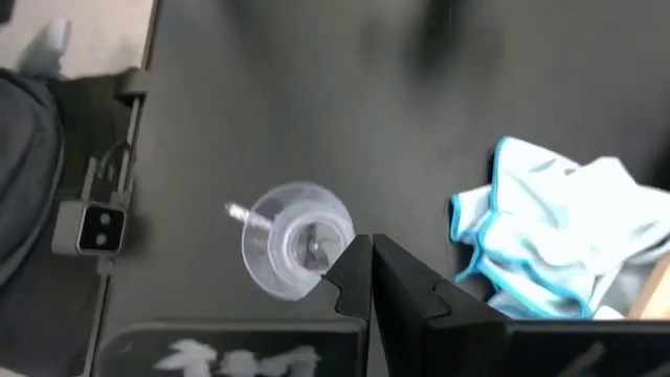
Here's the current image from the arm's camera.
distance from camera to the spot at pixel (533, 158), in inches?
Roughly 10.6 inches

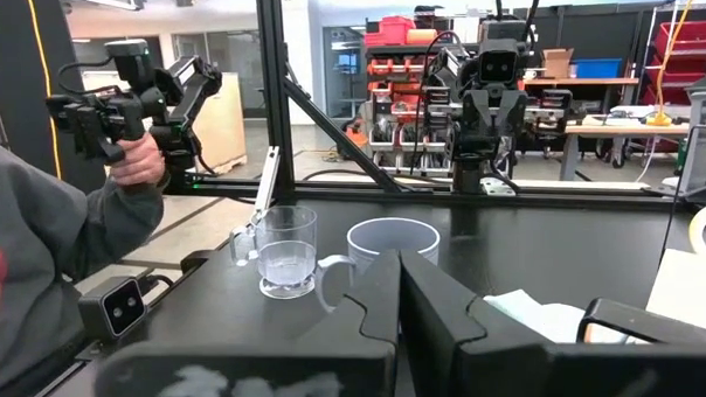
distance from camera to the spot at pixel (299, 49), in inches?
Roughly 185.1 inches

